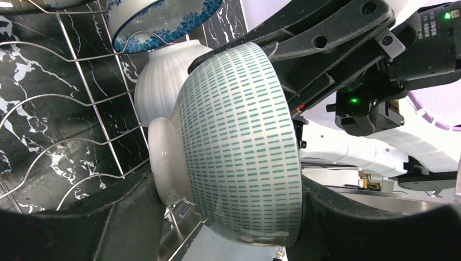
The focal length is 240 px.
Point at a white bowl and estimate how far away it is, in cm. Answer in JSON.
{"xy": [224, 156], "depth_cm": 9.0}
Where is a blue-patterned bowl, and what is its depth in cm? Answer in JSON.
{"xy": [167, 17], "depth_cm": 27.4}
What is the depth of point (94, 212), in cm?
6.1
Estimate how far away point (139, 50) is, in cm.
26.6
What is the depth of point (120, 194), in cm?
8.4
